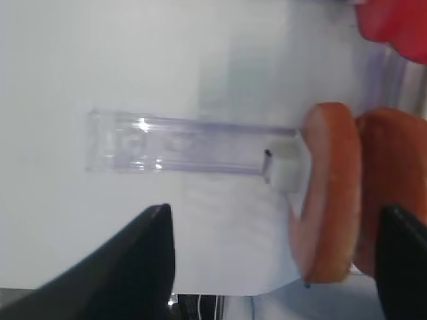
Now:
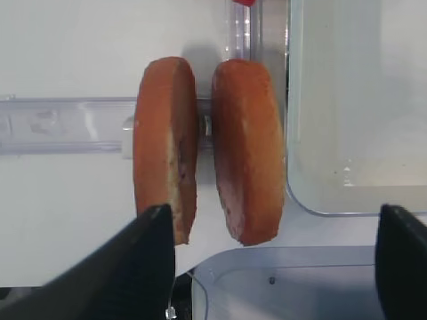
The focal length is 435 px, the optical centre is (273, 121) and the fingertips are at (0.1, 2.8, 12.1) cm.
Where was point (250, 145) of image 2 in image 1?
out of view
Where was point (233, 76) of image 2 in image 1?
[403, 129]
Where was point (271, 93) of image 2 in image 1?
out of view
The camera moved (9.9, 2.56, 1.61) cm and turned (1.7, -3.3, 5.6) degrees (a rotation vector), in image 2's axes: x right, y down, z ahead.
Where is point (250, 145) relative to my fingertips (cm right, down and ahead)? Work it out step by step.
In image 1: out of view, so can't triangulate
Estimated depth ≈ 18.3 cm
Right of the camera = (x - centre x) * depth / focal length = (250 - 273) * 18.3 / 435 = -1.0 cm
Down from the camera = (y - centre y) * depth / focal length = (145 - 121) * 18.3 / 435 = 1.0 cm
Offset = (right, down, depth) - fingertips = (-1.0, 1.0, 18.3) - (0.1, 2.8, 12.1) = (-1.1, -1.8, 6.2) cm
Between the fingers? no
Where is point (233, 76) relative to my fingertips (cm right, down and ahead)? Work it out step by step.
In image 1: (403, 129)
Lens distortion: small
Without the rotation = (403, 129) rotated by (-1.7, 3.3, -5.6) degrees = (432, 128)
Disparity in x = 432 - 233 = 199 px
Pixels from centre = 432 - 273 = 159 px
Depth = (focal length * move right - pixels from centre * move ahead) / disparity = (435 * 9.9 - 159 * 1.61) / 199 = (4306.5 - 255.99) / 199 = 4050.51 / 199 = 20.4 cm
Right of the camera = (x - centre x) * depth / focal length = (233 - 273) * 20.4 / 435 = -1.9 cm
Down from the camera = (y - centre y) * depth / focal length = (76 - 121) * 20.4 / 435 = -2.1 cm
Offset = (right, down, depth) - fingertips = (-1.9, -2.1, 20.4) - (0.1, 2.8, 12.1) = (-2.0, -4.9, 8.3) cm
Between the fingers? no
